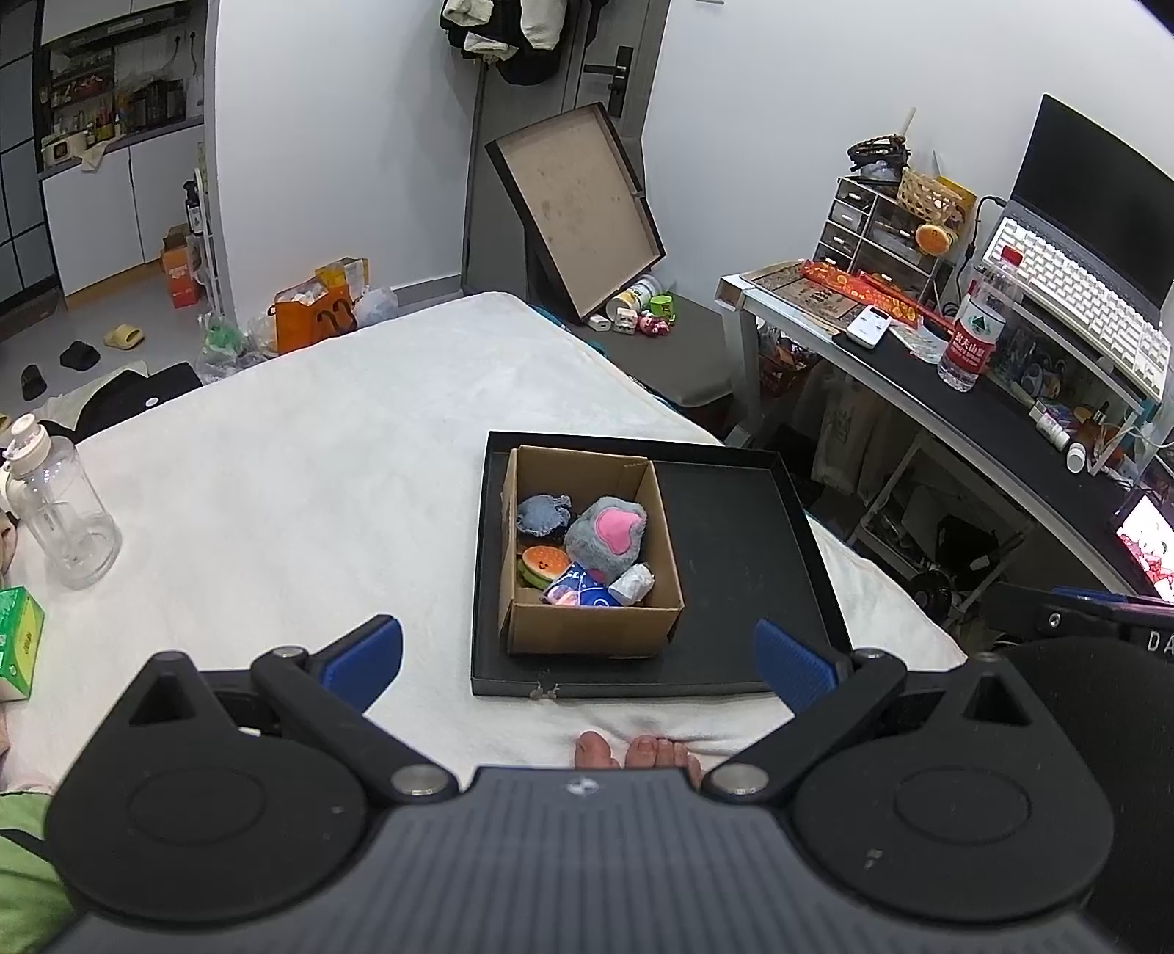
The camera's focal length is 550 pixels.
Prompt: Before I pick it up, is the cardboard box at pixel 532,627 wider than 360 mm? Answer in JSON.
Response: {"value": false}

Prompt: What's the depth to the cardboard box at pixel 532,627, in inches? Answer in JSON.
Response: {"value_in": 18.5}

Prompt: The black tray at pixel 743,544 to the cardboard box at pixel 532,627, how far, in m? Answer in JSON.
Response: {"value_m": 0.325}

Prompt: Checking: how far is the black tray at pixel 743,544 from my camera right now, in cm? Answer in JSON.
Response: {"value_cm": 67.1}

